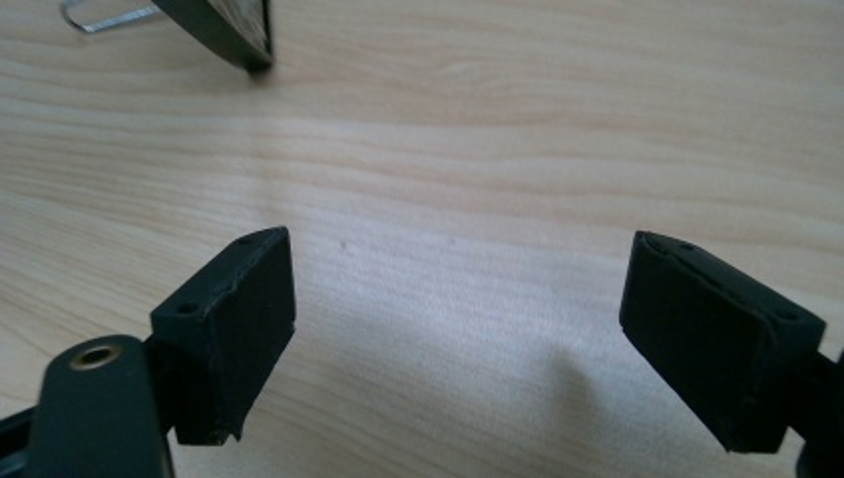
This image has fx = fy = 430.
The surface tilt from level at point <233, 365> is 87°.
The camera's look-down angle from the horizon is 59°.
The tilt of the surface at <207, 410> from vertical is 43°.
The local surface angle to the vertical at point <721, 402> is 6°.
